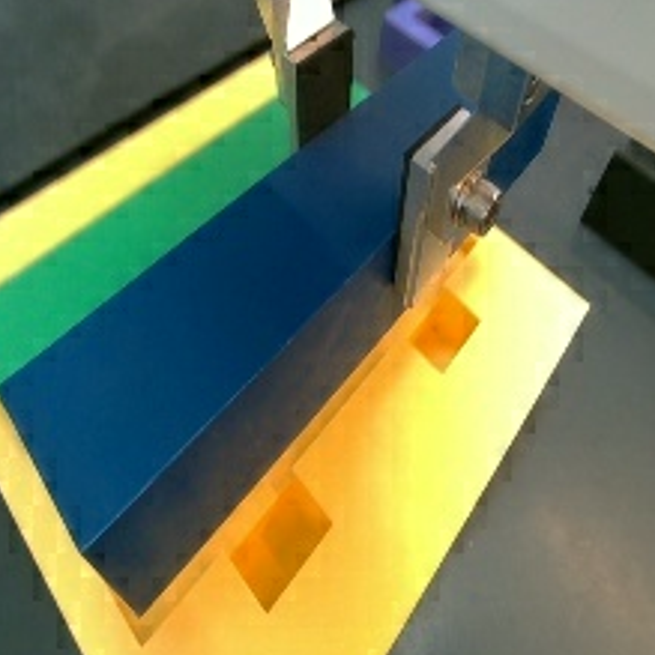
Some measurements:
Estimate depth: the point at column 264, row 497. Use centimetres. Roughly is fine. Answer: Around 19 centimetres.
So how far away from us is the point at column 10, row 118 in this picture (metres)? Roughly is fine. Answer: 0.30 metres, roughly.
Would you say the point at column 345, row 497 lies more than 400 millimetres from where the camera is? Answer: no
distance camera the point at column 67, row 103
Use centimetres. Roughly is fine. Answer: Its depth is about 32 centimetres.
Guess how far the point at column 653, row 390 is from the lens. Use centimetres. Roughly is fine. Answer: About 28 centimetres.
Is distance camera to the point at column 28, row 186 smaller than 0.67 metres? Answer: yes
